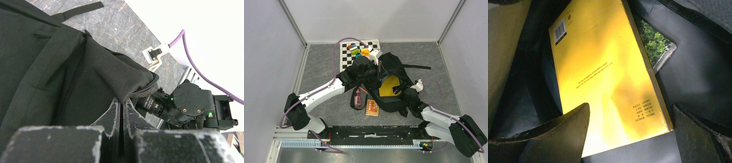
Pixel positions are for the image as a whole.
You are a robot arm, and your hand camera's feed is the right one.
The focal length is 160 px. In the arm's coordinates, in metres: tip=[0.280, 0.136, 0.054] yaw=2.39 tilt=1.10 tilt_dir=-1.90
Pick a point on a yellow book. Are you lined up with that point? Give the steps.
Yellow book: pixel (602, 69)
Where the gripper would land, going straight down: (630, 105)
Error right in the image ≈ -0.027 m
Error up in the image ≈ 0.036 m
Image right, in the arm's axes = (cos(yaw), sin(yaw)) = (cos(2.39), sin(2.39)) = (-0.731, 0.683)
Image up, in the arm's axes = (-sin(yaw), cos(yaw)) = (-0.683, -0.731)
Move = error right × image right + error up × image up = -0.027 × (-0.731, 0.683) + 0.036 × (-0.683, -0.731) = (-0.005, -0.045) m
New position = tip + move = (0.280, 0.136) + (-0.005, -0.045) = (0.275, 0.091) m
Distance to move = √((-0.005)² + (-0.045)²) = 0.045 m
Lined up (within 0.02 m)? 0.045 ≥ 0.02, so no
